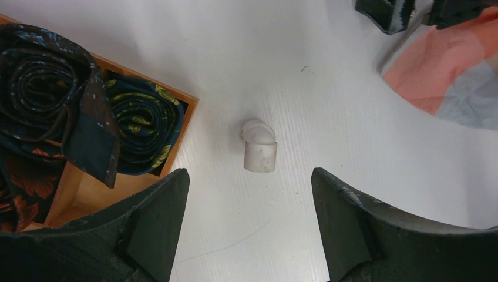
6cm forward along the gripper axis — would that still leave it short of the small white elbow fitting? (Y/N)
Y.

